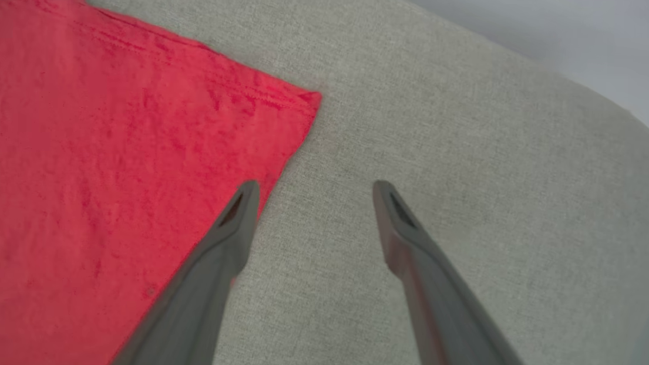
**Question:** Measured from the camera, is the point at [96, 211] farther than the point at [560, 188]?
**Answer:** No.

